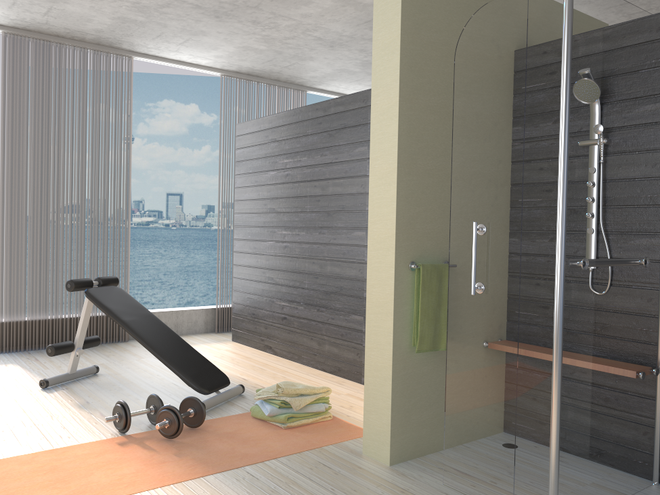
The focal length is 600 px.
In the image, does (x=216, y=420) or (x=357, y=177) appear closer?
(x=216, y=420)

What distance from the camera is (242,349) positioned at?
5574mm

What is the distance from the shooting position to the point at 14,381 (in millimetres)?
4248

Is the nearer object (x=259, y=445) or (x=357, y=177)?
(x=259, y=445)

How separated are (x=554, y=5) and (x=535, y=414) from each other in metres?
1.53

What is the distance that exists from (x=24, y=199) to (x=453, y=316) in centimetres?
417

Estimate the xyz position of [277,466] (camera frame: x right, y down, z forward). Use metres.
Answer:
(-0.25, 1.03, 2.83)

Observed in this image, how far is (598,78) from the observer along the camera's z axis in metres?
2.29

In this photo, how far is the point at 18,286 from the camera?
520 centimetres

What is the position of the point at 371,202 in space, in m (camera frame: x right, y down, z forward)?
(0.21, -0.22, 2.97)

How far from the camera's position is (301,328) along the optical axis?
500cm

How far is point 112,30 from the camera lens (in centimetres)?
508

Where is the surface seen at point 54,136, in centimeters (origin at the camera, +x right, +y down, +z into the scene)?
(-245, -99, 534)

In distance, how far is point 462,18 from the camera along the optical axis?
3066 millimetres

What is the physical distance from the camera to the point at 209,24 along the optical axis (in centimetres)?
485

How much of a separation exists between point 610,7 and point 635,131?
0.51 metres

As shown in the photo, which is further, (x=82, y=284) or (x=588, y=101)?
(x=82, y=284)

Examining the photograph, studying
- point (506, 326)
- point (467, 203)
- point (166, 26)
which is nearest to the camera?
point (506, 326)

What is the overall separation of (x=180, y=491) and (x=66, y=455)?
74cm

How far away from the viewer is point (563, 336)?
2204mm

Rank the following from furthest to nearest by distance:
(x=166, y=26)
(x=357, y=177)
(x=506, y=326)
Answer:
(x=166, y=26) → (x=357, y=177) → (x=506, y=326)

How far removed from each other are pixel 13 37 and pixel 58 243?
70.6 inches

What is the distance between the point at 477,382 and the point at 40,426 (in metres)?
2.39
